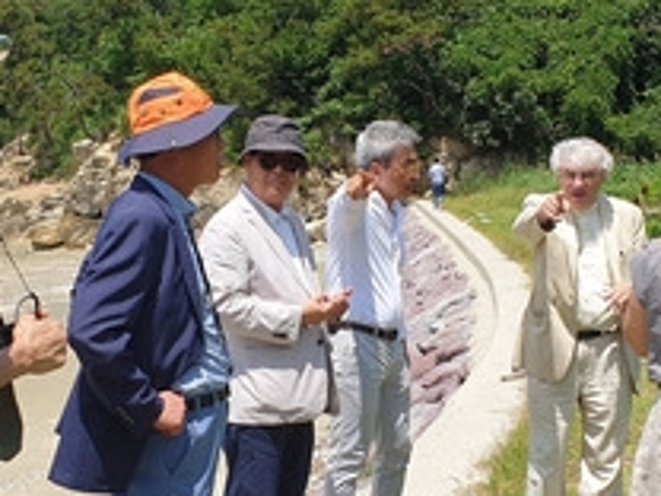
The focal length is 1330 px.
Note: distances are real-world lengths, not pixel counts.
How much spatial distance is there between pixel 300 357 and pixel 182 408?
3.89ft

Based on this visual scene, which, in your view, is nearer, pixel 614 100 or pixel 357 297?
pixel 357 297

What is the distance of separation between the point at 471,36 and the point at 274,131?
31.3 metres

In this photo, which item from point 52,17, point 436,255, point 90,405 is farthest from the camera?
point 52,17

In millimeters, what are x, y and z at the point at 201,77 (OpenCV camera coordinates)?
(-3892, -5140, 40216)

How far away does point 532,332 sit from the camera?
17.4 ft

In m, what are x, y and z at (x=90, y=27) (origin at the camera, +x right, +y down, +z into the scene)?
(-8.93, -8.22, 49.52)

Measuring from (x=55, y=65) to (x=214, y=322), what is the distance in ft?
158

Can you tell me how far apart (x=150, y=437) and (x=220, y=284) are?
1078mm

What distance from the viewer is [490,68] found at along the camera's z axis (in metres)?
33.9

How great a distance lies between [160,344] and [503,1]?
3443 centimetres

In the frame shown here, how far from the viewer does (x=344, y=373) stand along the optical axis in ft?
16.7

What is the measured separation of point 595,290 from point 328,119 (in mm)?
32433

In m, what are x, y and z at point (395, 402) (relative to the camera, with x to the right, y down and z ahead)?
(0.26, 0.62, 5.33)

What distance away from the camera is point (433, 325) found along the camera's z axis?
14987mm

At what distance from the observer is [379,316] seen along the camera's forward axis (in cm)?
522

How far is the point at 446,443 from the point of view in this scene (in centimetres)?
758

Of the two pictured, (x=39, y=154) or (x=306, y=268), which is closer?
(x=306, y=268)

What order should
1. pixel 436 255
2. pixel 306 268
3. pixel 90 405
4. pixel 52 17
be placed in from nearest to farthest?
pixel 90 405 < pixel 306 268 < pixel 436 255 < pixel 52 17

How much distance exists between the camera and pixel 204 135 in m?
3.65

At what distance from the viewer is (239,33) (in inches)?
1571

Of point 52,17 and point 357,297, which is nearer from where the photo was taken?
point 357,297

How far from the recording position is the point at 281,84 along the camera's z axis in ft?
129
